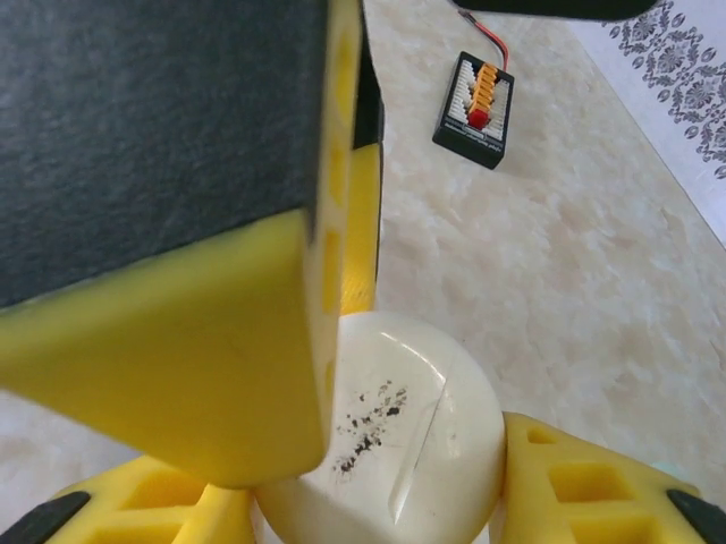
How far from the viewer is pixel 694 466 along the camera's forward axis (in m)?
0.331

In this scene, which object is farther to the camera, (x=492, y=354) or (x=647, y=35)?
(x=647, y=35)

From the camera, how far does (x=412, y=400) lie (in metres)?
0.079

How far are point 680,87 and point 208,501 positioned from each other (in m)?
0.658

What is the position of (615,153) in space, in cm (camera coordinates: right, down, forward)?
(29.5, -14.4, 51.8)

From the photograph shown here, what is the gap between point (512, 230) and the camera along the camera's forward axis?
15.54 inches

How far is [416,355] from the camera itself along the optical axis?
8.3 cm

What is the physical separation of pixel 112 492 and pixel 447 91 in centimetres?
46.1

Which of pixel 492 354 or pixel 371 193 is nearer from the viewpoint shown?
pixel 371 193

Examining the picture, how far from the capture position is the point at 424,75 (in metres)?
0.471

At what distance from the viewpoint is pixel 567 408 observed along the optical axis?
32.1 cm

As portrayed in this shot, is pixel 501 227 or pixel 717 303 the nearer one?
pixel 501 227

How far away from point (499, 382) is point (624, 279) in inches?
7.49

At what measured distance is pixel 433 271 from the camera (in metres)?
0.344

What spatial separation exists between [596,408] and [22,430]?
35.7 centimetres

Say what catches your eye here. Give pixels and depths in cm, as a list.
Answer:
- white case [408, 443]: 7.6 cm

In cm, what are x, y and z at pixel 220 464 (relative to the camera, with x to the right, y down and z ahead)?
(-2.0, 2.6, 6.1)

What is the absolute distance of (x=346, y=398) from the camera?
0.258 feet
